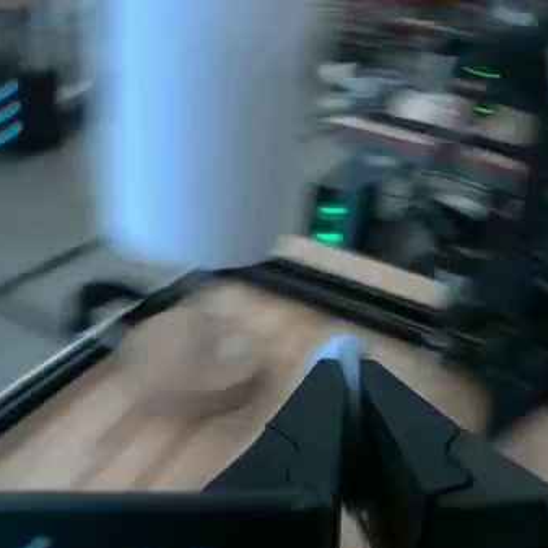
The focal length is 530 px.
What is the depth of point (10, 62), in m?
3.22
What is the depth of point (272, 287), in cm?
71.4
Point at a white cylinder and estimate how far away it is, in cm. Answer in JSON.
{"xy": [200, 57], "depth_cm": 33.3}
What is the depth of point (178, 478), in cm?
44.0
